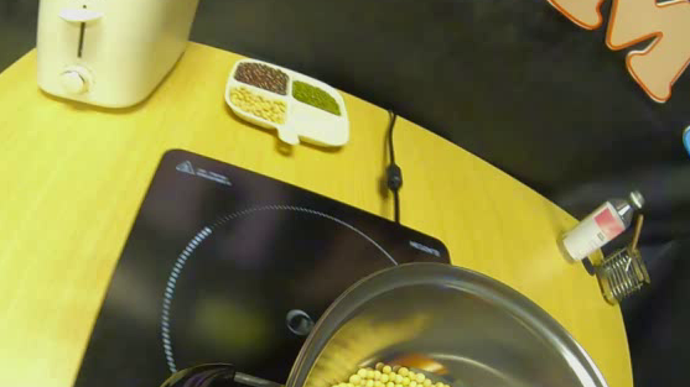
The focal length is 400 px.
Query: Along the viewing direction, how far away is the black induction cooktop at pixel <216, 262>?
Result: Approx. 8.5 in
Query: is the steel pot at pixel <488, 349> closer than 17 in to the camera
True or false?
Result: True
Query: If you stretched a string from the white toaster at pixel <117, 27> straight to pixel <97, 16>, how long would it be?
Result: Approx. 0.8 in
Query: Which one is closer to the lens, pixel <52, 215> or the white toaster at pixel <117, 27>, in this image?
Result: Pixel <52, 215>
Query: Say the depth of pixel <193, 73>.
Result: Approx. 17.2 in
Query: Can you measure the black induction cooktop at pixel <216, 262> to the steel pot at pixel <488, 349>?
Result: Approx. 7.2 in
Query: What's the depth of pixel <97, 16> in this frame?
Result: Approx. 9.7 in
